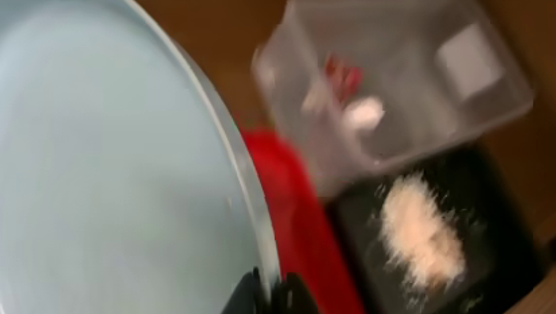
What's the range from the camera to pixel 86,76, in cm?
Around 14.5 centimeters
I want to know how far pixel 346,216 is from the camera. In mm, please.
Around 466 millimeters
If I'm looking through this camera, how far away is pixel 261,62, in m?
Around 0.463 meters
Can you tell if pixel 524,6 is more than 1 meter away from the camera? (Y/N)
N
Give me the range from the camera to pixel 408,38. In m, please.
Around 0.609 meters
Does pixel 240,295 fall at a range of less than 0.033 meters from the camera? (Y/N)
N
